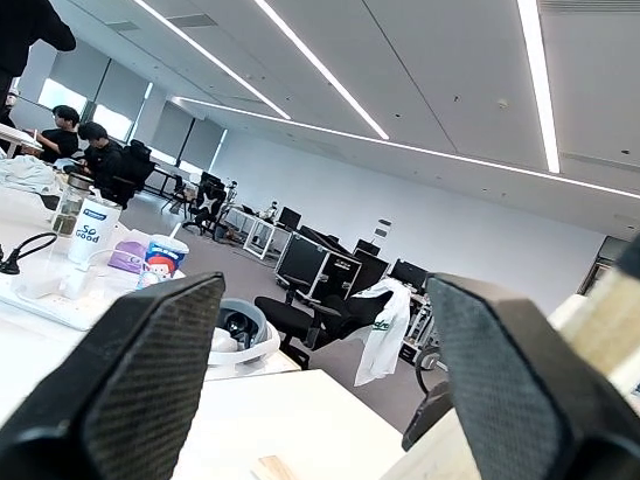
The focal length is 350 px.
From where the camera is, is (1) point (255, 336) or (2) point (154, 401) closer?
(2) point (154, 401)

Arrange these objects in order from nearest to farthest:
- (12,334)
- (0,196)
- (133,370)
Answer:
1. (133,370)
2. (12,334)
3. (0,196)

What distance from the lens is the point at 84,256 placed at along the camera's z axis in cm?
89.2

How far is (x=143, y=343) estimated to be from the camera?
0.06 metres

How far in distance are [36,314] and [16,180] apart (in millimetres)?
1058

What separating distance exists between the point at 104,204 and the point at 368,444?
0.83m

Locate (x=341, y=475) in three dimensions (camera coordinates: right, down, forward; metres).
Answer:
(0.033, 0.362, 0.525)

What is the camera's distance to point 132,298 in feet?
0.23

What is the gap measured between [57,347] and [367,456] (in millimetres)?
541

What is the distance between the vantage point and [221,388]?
621mm

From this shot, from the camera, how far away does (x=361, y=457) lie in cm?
59.5

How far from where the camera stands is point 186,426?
0.08 metres

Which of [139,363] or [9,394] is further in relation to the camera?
[9,394]

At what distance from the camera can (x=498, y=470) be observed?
62 millimetres

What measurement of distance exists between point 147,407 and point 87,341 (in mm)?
15

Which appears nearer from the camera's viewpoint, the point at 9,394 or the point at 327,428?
the point at 9,394

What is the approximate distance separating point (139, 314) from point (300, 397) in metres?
0.71

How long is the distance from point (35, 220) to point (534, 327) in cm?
135.3

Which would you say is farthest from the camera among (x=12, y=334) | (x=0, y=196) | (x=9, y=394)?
(x=0, y=196)

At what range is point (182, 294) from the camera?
7.5 centimetres

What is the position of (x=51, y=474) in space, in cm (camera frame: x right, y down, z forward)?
(-3.6, 3.1, 4.6)

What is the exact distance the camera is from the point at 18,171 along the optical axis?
1.39 metres

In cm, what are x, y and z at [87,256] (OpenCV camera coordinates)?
(-58.7, 4.2, 89.4)
